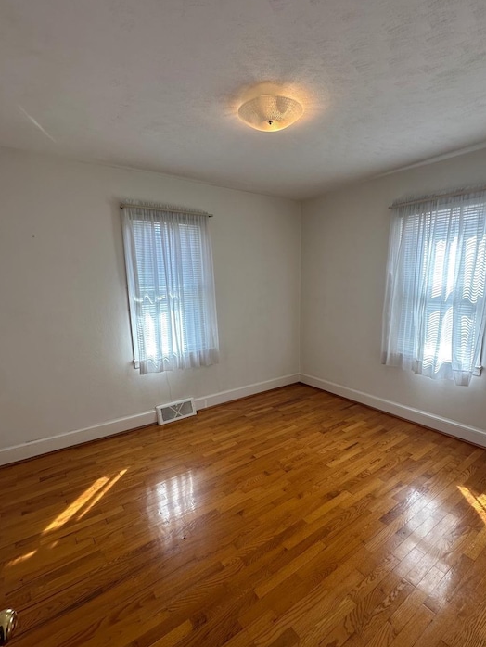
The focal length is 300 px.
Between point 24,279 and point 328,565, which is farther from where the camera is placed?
point 24,279

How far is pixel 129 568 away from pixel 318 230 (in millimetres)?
3693

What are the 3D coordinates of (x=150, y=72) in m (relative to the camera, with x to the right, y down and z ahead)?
(-0.44, -1.21, 1.57)

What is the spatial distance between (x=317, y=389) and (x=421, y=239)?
7.24 ft

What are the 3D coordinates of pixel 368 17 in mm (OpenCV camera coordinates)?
(497, -1193, 1222)

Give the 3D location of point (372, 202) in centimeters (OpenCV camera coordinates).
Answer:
(138, -127, 321)

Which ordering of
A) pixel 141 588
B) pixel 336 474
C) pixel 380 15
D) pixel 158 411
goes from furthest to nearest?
pixel 158 411 > pixel 336 474 > pixel 141 588 > pixel 380 15

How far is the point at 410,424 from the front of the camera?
2918mm

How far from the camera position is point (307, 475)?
2222mm

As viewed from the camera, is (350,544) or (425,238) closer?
(350,544)

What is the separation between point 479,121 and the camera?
199 centimetres

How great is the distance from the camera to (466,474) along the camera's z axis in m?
2.14

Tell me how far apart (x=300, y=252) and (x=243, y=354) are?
1.59m

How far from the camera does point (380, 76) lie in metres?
1.55

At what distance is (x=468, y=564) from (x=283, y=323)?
3006 millimetres

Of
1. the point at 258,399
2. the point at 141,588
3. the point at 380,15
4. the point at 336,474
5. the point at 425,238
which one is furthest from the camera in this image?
the point at 258,399

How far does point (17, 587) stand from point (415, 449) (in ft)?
9.13

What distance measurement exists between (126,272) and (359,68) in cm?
227

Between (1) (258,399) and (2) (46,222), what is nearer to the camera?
(2) (46,222)

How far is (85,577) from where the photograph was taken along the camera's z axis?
1.52 m

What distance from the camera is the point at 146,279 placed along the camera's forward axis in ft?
9.71

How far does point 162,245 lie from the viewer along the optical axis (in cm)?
302

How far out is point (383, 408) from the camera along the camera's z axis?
3.22 metres
